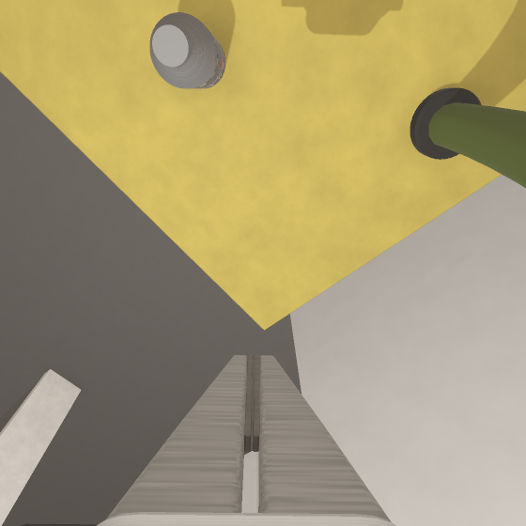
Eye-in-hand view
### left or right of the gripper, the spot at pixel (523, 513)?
Hmm, right.

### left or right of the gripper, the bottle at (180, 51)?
Hmm, left.

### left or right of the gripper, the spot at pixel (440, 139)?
Hmm, right.

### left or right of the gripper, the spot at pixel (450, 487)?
Hmm, right.

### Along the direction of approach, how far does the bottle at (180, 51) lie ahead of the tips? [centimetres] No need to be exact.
Estimated 25 centimetres.

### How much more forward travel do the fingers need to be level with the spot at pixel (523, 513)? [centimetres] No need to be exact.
Looks like 8 centimetres.

